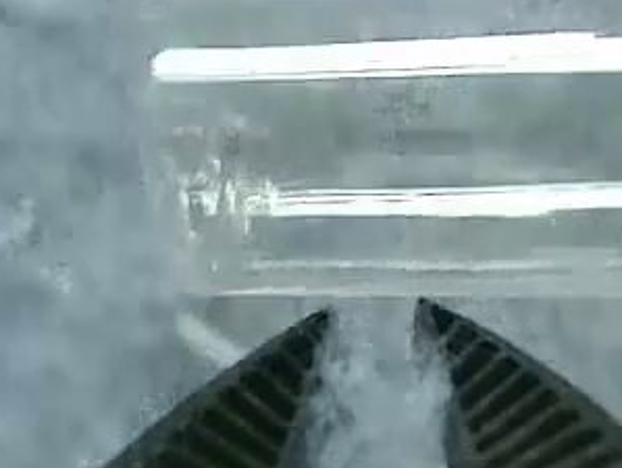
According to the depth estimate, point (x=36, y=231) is 21.0 centimetres from the camera.
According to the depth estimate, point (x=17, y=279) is 20.6 centimetres from the camera.
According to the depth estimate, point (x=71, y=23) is 23.1 centimetres from the camera.
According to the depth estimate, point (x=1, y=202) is 21.4 centimetres from the camera.
